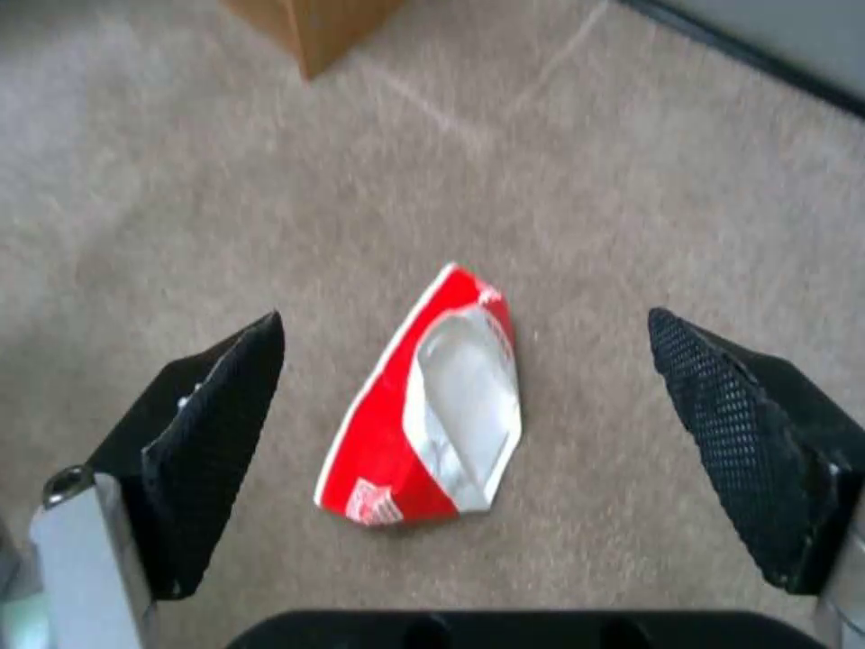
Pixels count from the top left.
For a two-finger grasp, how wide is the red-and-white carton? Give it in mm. From the image, the width of the red-and-white carton is estimated at 102 mm.
